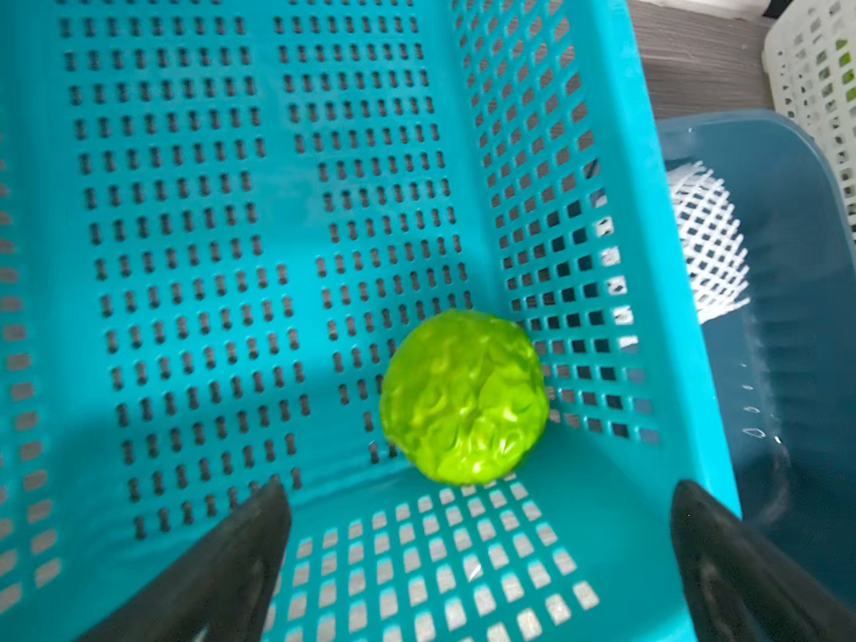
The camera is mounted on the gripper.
Q1. which way to nudge the arm for the teal basket at (632, 148), left or right
A1. Right

Q2. Teleop check — nudging the hand 1 in forward, would it still be short of the teal basket at (632, 148)?
A2. Yes

